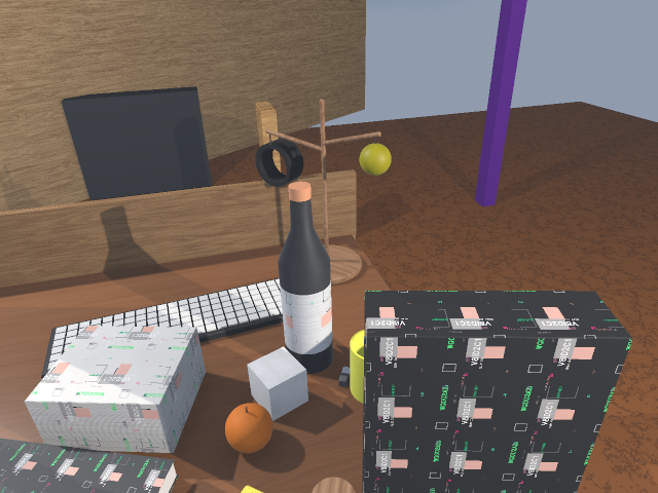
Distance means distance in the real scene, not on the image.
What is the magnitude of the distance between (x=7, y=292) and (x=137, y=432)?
22.50 inches

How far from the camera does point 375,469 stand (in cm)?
43.3

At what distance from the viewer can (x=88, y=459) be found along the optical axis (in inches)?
22.71

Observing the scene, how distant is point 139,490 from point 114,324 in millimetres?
366

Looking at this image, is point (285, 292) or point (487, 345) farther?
point (285, 292)

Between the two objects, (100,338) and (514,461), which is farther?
(100,338)

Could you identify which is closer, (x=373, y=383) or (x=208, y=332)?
(x=373, y=383)

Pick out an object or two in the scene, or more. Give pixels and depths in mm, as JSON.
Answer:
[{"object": "ball", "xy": [375, 159], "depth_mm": 807}, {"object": "box", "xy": [120, 389], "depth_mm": 595}, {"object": "block", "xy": [278, 382], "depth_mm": 638}]

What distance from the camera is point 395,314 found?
0.380m

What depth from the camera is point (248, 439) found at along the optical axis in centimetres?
58.3

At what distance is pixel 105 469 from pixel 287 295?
1.015ft

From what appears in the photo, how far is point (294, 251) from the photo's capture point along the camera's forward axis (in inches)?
25.42

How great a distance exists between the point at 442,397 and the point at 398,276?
1.979 meters

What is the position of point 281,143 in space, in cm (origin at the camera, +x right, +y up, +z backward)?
(-10.0, 21.5, -97.5)

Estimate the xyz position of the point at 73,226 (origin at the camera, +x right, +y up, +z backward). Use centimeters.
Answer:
(-52.4, 4.1, -96.1)

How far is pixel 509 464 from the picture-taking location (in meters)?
0.422

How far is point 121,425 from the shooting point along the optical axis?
59.5cm

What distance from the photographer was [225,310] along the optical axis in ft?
2.820
